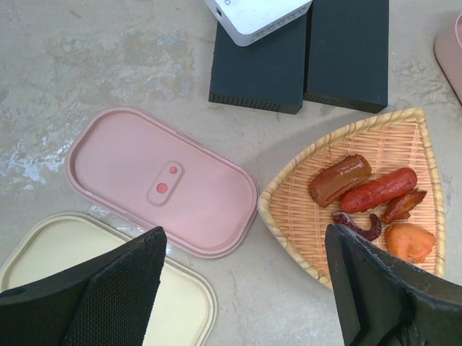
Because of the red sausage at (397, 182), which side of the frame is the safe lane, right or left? Left
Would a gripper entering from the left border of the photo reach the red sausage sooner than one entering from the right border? No
